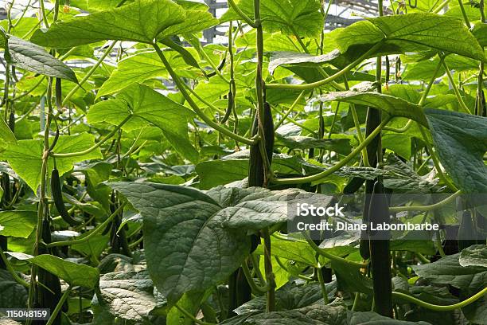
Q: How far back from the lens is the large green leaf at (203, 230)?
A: Approximately 1.58 metres.
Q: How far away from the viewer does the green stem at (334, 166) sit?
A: 1.80 metres from the camera.
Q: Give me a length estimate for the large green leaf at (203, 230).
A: I'd say 0.32 metres.
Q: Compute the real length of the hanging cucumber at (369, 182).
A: I'd guess 0.30 metres.
